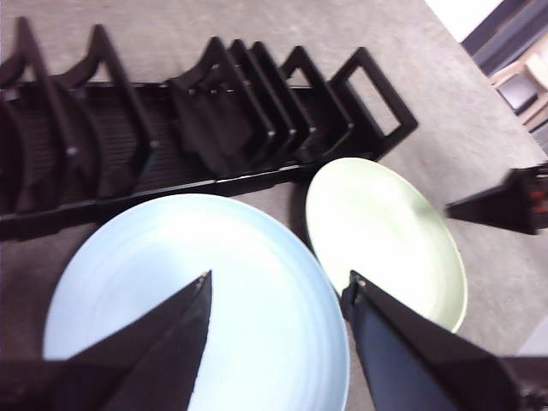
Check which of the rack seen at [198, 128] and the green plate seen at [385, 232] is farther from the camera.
green plate
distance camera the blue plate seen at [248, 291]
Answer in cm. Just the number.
30.9
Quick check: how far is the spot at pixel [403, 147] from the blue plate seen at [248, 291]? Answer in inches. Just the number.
13.5
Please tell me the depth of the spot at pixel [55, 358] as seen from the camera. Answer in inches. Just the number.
8.3
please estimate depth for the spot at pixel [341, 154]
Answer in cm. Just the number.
43.5
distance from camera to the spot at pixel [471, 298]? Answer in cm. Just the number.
44.5
